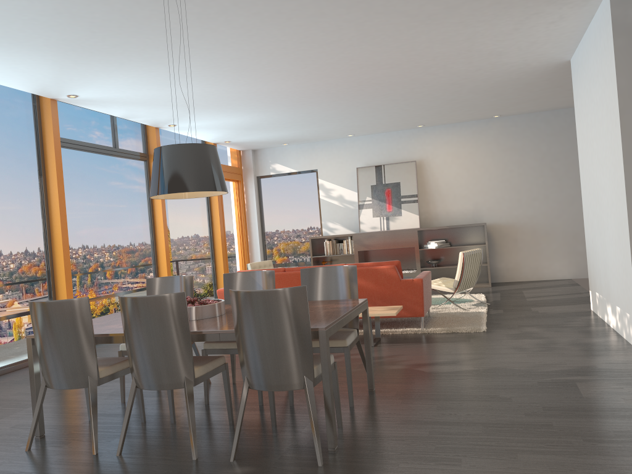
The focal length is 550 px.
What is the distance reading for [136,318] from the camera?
324cm

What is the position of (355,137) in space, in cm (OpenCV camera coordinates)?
(81, -196, 1128)

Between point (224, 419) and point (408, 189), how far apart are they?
7.65m

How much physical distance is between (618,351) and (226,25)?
4478 mm

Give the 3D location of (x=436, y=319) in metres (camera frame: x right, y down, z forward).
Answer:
(1.51, 1.10, 6.91)

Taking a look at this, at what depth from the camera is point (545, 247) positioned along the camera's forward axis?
1026 cm

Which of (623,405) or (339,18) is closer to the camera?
(623,405)

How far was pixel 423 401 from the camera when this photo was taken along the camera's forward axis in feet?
12.7

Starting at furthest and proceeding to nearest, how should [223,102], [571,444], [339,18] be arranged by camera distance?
[223,102] > [339,18] > [571,444]

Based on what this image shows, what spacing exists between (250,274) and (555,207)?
24.5 feet

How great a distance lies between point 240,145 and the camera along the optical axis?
11.2 metres

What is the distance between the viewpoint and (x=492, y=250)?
10.5 metres

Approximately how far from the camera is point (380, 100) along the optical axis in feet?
26.9

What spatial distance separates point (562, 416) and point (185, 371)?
2.32 m

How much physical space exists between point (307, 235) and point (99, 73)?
6478 millimetres

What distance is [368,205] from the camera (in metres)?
11.0

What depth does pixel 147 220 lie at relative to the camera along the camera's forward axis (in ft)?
28.6

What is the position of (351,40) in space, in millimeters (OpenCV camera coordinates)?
(357, -1928, 5501)

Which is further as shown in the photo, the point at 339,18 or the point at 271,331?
the point at 339,18

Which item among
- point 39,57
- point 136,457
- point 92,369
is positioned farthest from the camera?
point 39,57

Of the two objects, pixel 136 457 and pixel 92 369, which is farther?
pixel 92 369

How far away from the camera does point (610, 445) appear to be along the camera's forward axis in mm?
2903

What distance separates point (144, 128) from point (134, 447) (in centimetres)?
634
